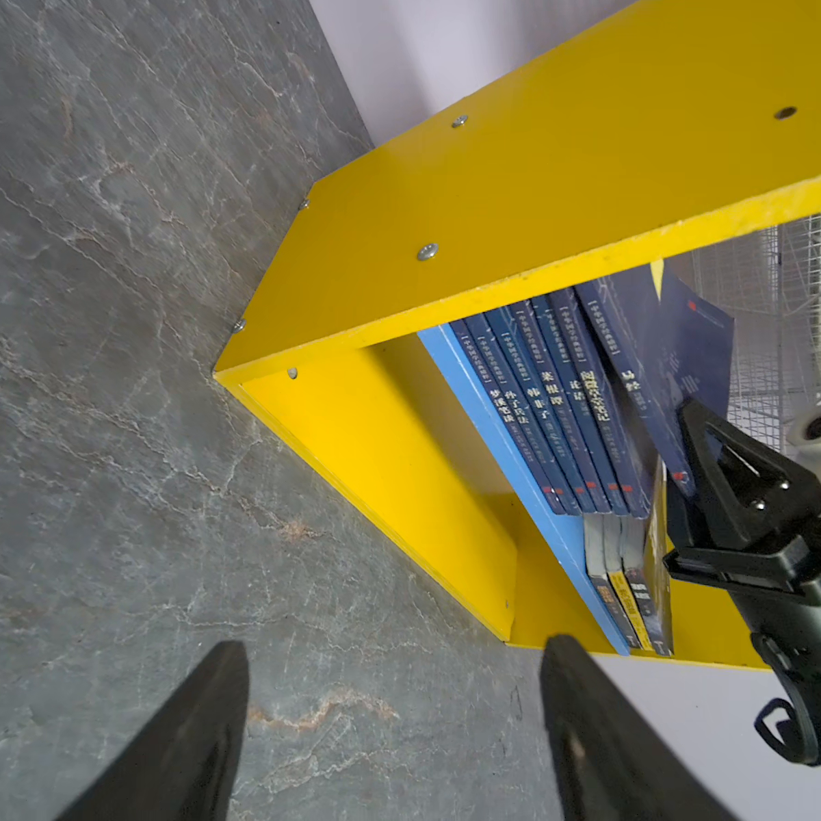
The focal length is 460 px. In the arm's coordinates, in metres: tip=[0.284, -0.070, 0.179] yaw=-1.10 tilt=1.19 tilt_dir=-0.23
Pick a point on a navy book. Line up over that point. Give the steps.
Navy book: at (499, 317)
Spot straight below the gripper: (9, 627)
Offset right in the picture ≈ 0.088 m
Offset up in the picture ≈ 0.116 m
Picture right, in the arm's axes = (cos(yaw), sin(yaw)) = (cos(-1.10), sin(-1.10)) = (0.454, -0.891)
Picture up, in the arm's axes = (-sin(yaw), cos(yaw)) = (0.891, 0.454)
Move = offset right * picture right + offset up * picture up = 0.088 * (0.454, -0.891) + 0.116 * (0.891, 0.454) = (0.143, -0.026) m
Target = tip + move = (0.284, -0.070) + (0.143, -0.026) = (0.427, -0.096) m
Length of the move = sqrt(0.143^2 + (-0.026)^2) = 0.145 m
Lined up before the move (within 0.02 m)? 0.145 >= 0.02, so no
